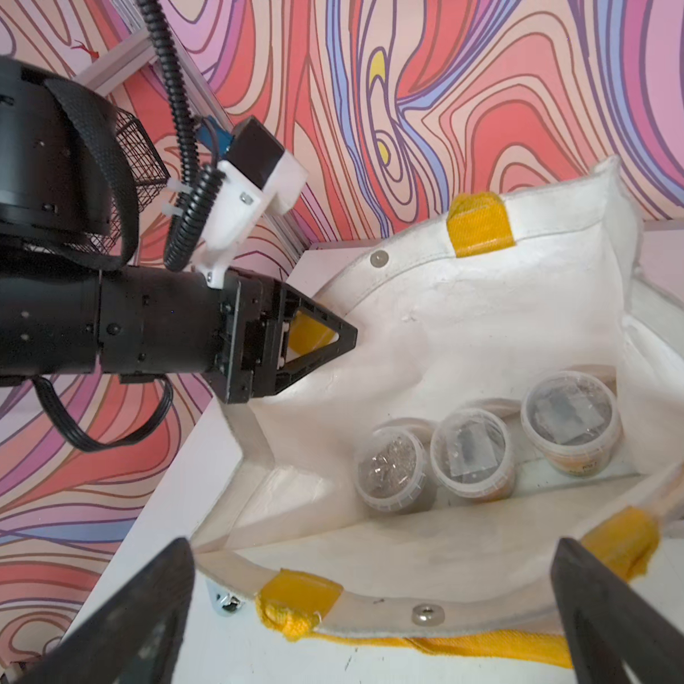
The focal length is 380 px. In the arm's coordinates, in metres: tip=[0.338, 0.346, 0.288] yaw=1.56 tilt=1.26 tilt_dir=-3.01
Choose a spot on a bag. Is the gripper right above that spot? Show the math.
Bag: at (505, 293)
Where the gripper would land: (530, 675)
Gap right in the picture ≈ 0.056 m, after correcting for the viewing angle (in raw pixels, the point is left of the landing spot)
Gap up in the picture ≈ 0.182 m
Picture right, in the arm's axes = (cos(yaw), sin(yaw)) = (cos(1.56), sin(1.56)) = (0.011, 1.000)
Picture up, in the arm's axes = (-sin(yaw), cos(yaw)) = (-1.000, 0.011)
Move = gap right * picture right + gap up * picture up = 0.056 * (0.011, 1.000) + 0.182 * (-1.000, 0.011) = (-0.181, 0.058) m
Target = tip + move = (0.338, 0.346) + (-0.181, 0.058) = (0.157, 0.404) m
Distance to move = sqrt((-0.181)^2 + 0.058^2) = 0.190 m
Lined up (within 0.02 m)? 0.190 >= 0.02, so no
